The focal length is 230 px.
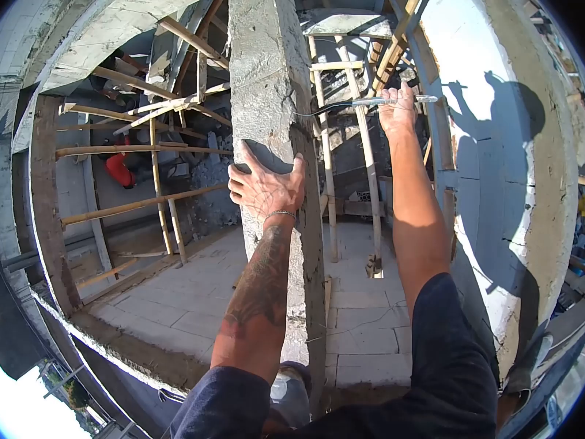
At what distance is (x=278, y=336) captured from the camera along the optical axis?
0.246 meters

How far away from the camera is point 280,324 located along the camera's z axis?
257mm

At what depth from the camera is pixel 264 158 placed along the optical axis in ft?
1.230

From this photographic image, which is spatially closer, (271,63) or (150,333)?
(271,63)

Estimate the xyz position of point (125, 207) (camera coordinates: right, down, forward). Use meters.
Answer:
(-1.455, -0.116, 1.572)

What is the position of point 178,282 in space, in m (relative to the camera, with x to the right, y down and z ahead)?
(-0.852, 0.468, 1.484)

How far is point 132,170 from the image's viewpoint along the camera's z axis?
230.5 cm

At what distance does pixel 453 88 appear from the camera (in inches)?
28.87

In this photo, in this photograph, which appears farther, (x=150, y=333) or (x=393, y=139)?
(x=150, y=333)

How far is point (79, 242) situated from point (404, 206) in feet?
9.394

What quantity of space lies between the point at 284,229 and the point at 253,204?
0.260 ft

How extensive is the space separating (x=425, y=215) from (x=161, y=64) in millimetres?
1914

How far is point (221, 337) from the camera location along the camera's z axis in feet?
0.692

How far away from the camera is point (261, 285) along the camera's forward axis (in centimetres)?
26.3

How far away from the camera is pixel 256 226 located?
0.404m

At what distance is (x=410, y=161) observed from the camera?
0.318m

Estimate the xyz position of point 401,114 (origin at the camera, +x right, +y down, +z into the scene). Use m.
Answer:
(0.195, -0.186, 0.333)

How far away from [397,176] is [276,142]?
20.8 cm

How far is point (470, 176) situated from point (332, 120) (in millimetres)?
2218

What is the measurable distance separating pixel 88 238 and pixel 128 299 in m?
1.407
